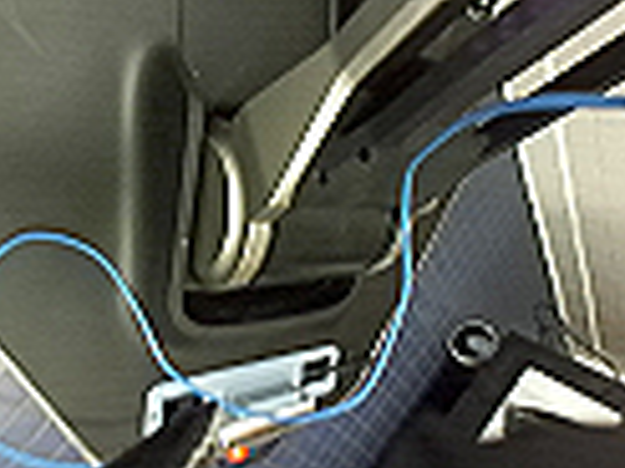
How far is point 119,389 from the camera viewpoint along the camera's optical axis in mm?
340

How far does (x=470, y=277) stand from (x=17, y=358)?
1215 mm

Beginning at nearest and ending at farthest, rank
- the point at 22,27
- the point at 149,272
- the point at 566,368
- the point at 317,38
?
the point at 22,27 < the point at 149,272 < the point at 317,38 < the point at 566,368

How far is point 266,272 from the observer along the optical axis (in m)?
0.32

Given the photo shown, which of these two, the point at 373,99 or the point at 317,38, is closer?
the point at 373,99

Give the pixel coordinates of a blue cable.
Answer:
[43, 236]

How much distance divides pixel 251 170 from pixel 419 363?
1104 millimetres

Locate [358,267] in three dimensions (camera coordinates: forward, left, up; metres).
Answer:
(0.388, -0.038, -0.028)

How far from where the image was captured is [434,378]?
1342 millimetres

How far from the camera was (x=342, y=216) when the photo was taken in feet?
1.13

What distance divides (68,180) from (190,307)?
0.14 metres

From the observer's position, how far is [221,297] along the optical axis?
1.358 feet

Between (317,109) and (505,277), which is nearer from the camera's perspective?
(317,109)

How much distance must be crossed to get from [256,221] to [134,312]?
0.13 metres

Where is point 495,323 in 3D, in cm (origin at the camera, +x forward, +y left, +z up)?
(150.2, -58.1, -28.6)

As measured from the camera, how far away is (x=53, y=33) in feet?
0.92

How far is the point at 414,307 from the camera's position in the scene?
117.3 centimetres

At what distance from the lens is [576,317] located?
1.86 m
